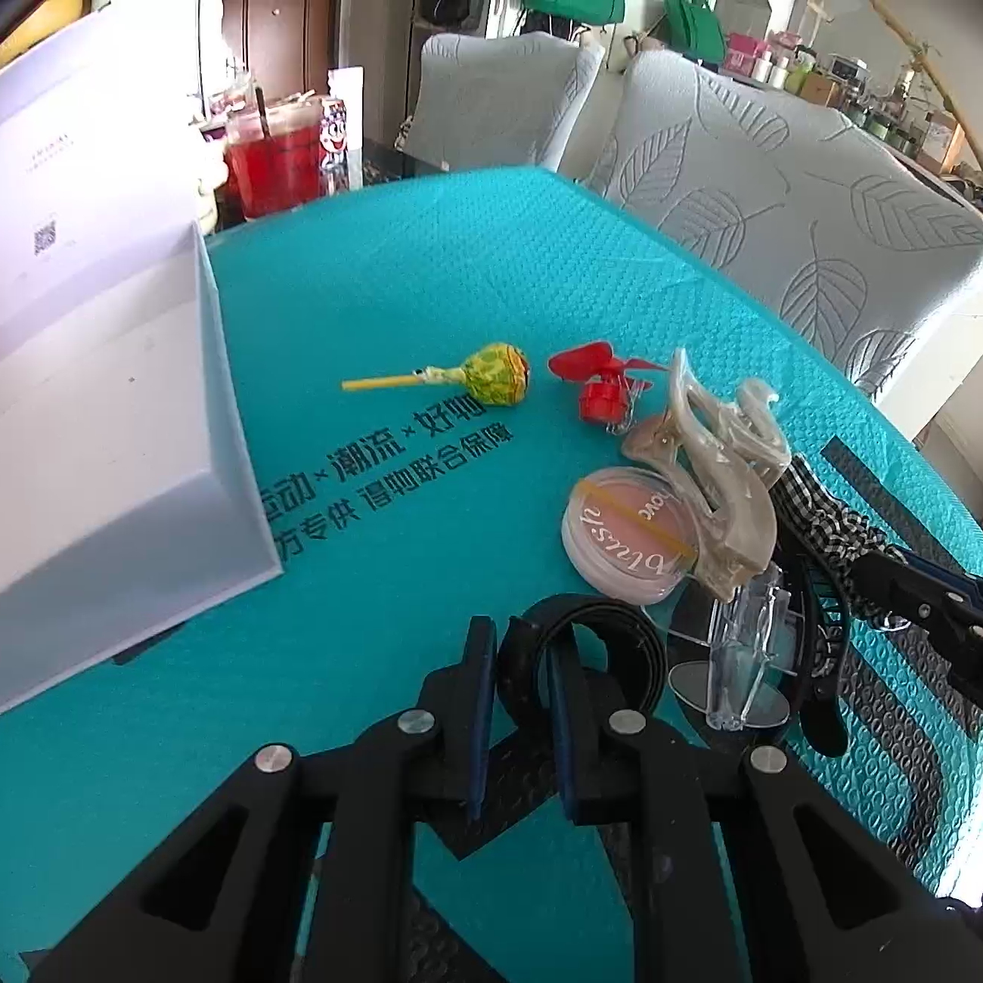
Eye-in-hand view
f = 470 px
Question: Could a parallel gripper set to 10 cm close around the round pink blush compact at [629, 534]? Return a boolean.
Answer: true

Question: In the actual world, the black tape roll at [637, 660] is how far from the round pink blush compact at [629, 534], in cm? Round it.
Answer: approximately 5 cm

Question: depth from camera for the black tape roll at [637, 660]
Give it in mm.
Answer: approximately 116 mm

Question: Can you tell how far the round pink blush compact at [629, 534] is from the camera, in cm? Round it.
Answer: approximately 15 cm

